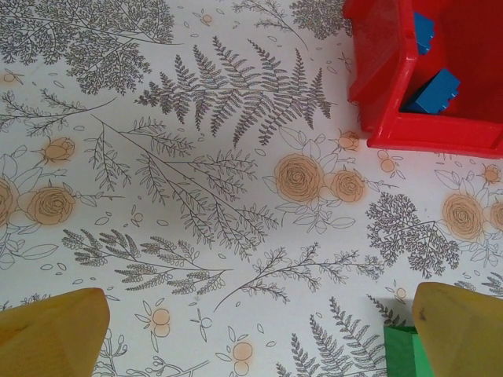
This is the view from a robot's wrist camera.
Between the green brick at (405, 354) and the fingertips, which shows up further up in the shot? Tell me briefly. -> In the shot, the fingertips appear further up.
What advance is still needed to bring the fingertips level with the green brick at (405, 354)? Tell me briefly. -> Looks like 2.4 inches.
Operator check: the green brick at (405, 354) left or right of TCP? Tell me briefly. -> Should be right.
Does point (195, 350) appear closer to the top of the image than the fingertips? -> No.
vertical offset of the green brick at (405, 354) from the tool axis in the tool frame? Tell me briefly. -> 4.4 inches down in the tool frame.
